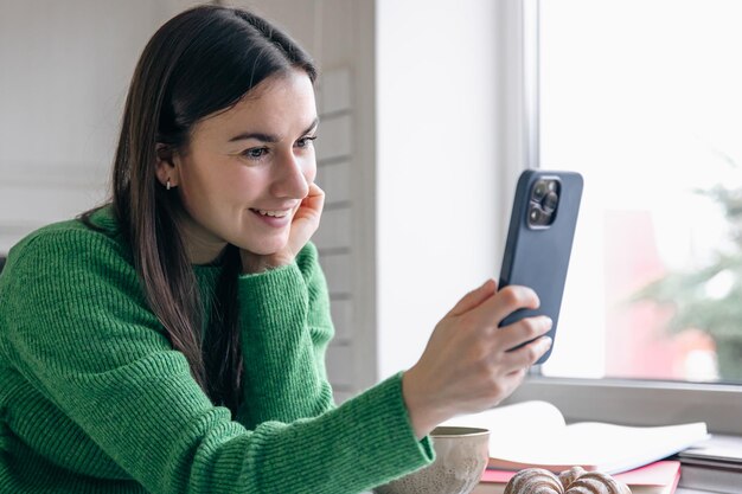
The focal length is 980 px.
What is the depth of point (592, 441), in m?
1.332
